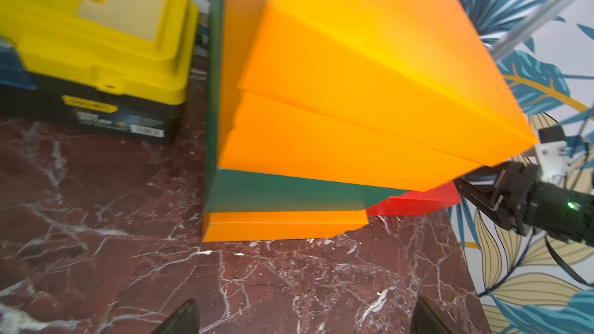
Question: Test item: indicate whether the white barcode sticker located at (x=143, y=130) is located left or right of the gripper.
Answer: The white barcode sticker located at (x=143, y=130) lies to the gripper's left.

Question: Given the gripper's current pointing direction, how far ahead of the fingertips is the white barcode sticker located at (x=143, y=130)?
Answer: Along where the gripper points, the separation between its tips and the white barcode sticker located at (x=143, y=130) is 285 mm.

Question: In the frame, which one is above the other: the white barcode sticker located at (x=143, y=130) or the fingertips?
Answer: The white barcode sticker located at (x=143, y=130) appears above the fingertips in the frame.

